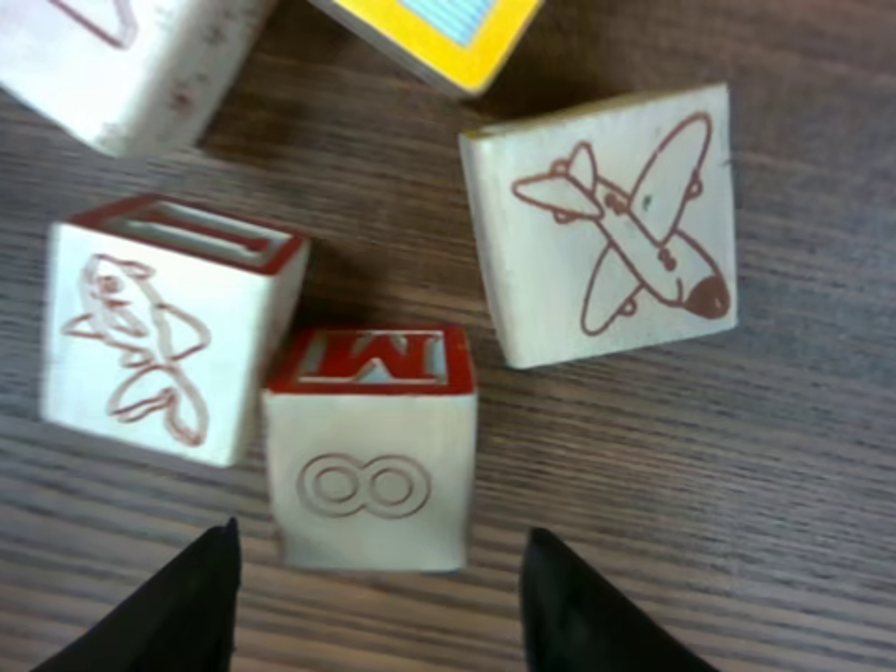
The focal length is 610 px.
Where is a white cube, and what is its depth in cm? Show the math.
Location: (176, 277)
Opposite edges: (47, 293), (270, 352)
Size in the image = √((270 - 47)² + (352 - 293)²) = 231 px
Real size ≈ 3.0 cm
Depth = focal length · real size / size in the image = 610 · 3.0 / 231 = 7.9 cm
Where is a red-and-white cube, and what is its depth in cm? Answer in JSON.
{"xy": [372, 392], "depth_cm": 8.3}
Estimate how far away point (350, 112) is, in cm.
9.8
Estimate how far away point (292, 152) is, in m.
0.101
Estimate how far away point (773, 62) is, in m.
0.093
